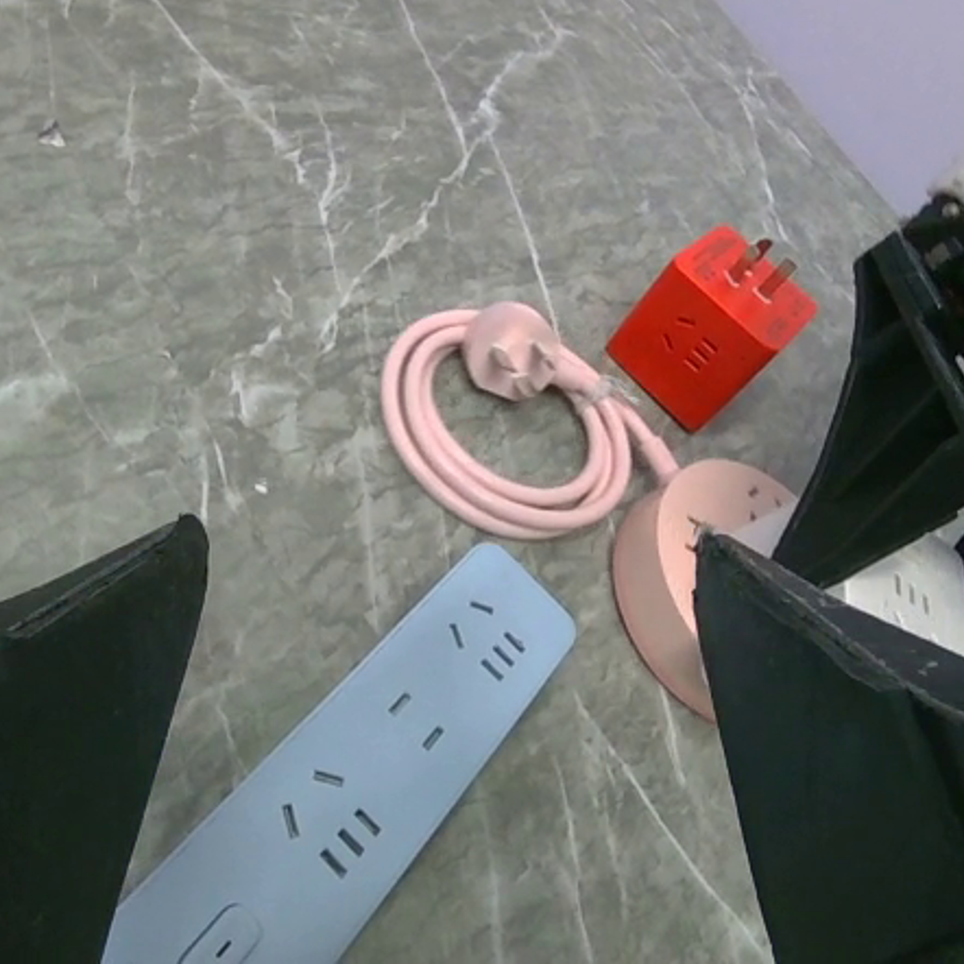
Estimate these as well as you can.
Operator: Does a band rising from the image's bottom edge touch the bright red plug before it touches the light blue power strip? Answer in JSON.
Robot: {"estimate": "no"}
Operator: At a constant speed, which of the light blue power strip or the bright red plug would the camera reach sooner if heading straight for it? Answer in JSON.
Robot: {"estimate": "the light blue power strip"}
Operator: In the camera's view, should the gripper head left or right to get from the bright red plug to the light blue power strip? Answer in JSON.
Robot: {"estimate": "left"}
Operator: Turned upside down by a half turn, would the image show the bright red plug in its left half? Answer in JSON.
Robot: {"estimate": "yes"}
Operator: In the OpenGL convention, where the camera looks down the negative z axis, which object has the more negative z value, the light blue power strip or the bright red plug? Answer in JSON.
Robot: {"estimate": "the bright red plug"}
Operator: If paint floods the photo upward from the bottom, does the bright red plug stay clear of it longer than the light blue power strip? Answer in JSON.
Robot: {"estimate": "yes"}
